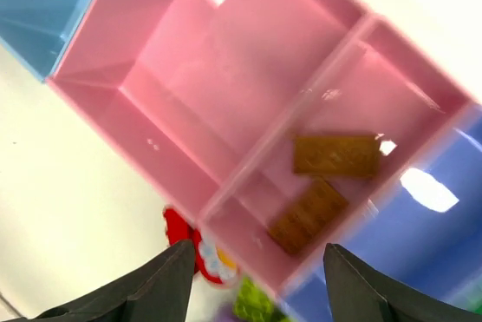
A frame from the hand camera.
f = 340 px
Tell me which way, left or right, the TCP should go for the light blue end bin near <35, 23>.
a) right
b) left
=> b)
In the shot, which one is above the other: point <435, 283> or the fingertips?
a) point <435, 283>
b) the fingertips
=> b)
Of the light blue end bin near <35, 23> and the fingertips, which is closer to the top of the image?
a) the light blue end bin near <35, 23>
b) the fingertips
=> a)
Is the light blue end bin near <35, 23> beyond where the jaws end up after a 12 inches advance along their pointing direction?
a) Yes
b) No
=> b)
